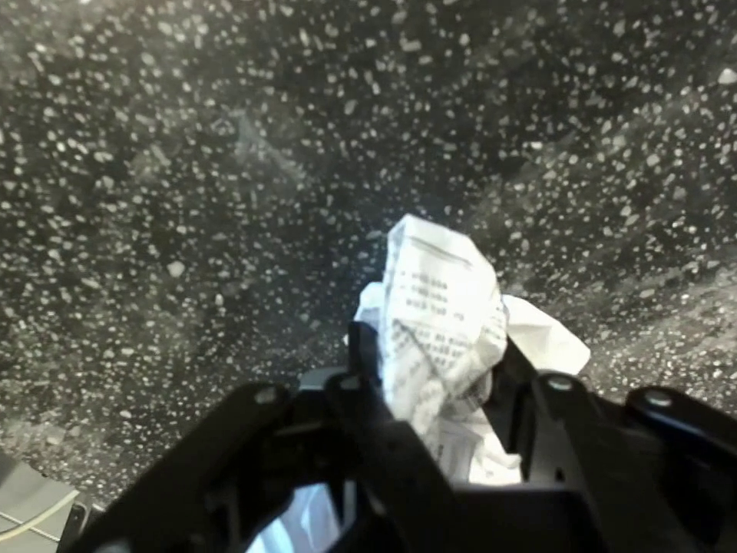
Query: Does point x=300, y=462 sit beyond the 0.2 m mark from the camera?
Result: No
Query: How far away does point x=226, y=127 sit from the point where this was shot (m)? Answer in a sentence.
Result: Point x=226, y=127 lies at roughly 0.135 m from the camera.
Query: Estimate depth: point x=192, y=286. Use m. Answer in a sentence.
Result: The depth of point x=192, y=286 is 0.164 m.
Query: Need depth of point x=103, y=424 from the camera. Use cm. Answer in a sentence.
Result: From the viewpoint of this photo, point x=103, y=424 is 20.0 cm away.
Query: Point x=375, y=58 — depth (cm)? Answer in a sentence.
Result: Point x=375, y=58 has a depth from the camera of 12.8 cm.
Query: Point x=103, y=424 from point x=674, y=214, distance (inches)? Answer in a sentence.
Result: A string stretched from point x=103, y=424 to point x=674, y=214 would measure 7.8 in.
